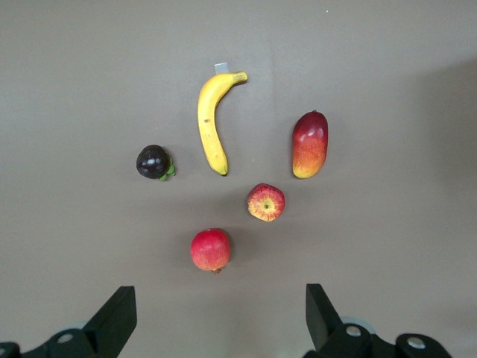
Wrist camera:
After applying np.flipud to the image, which would appear higher, the banana or the red apple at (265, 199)?
1. the red apple 2. the banana
1. the red apple

After rotating the image 360 degrees, is the dark fruit at (153, 162) on the left or right of the red apple?
1. left 2. right
1. left

If a wiper moved rightward across the whole photo, which would it pass later, the dark fruit at (153, 162) or the red apple?
1. the red apple 2. the dark fruit
1. the red apple

